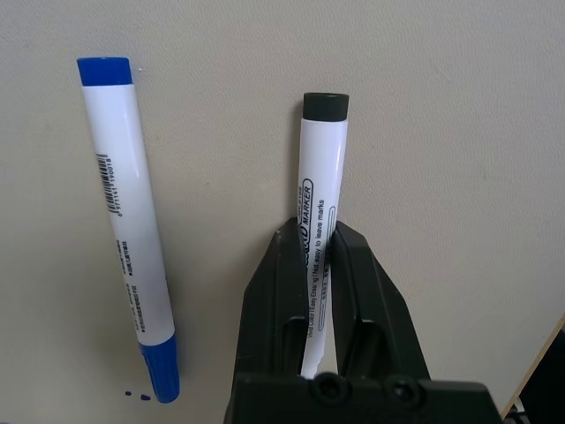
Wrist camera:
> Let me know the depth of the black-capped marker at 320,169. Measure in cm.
12.1cm
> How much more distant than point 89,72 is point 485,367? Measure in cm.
7.2cm
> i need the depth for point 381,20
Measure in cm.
12.1cm
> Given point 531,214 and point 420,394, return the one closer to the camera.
point 420,394
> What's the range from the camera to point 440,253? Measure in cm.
15.6cm
